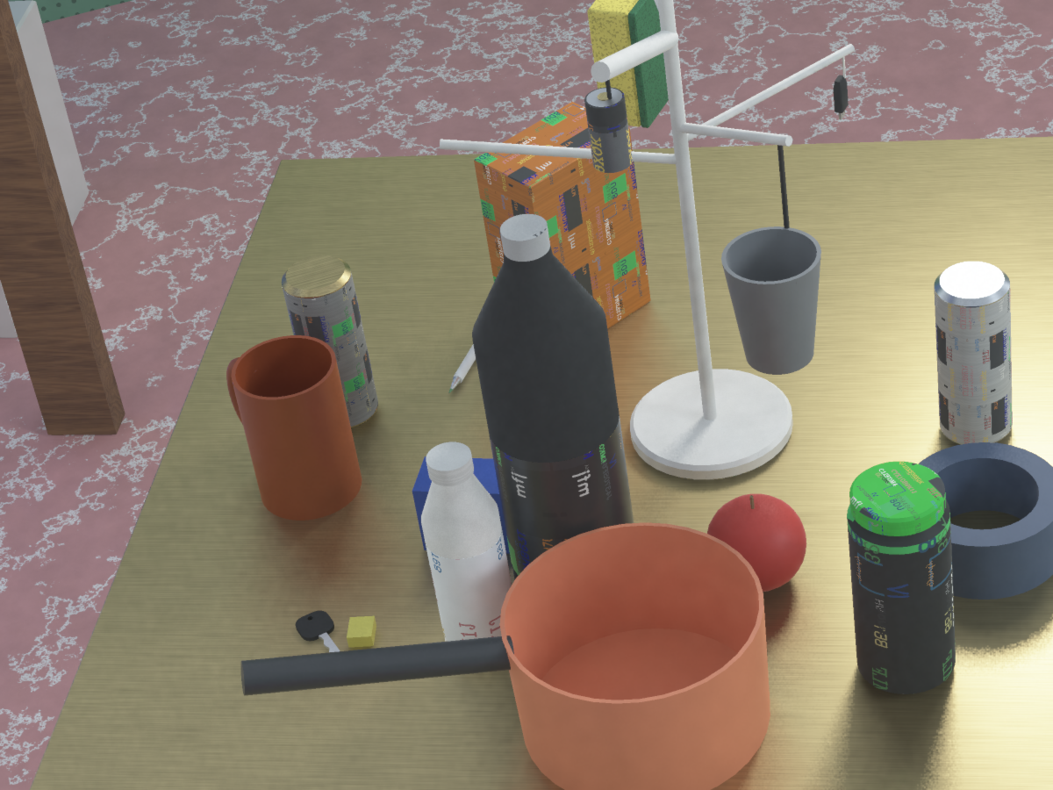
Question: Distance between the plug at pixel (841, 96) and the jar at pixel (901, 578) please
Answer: It comes to 0.39 metres.

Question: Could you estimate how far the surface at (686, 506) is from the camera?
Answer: Depth: 1.87 metres.

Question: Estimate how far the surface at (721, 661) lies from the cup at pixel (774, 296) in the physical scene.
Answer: 0.25 metres

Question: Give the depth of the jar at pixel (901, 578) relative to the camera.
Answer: Looks like 1.62 metres.

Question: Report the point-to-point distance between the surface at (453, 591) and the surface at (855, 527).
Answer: Approximately 0.28 metres.

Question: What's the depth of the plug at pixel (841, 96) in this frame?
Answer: It's roughly 1.82 metres from the lens.

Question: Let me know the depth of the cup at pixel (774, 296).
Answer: The camera is 1.71 metres from the cup at pixel (774, 296).

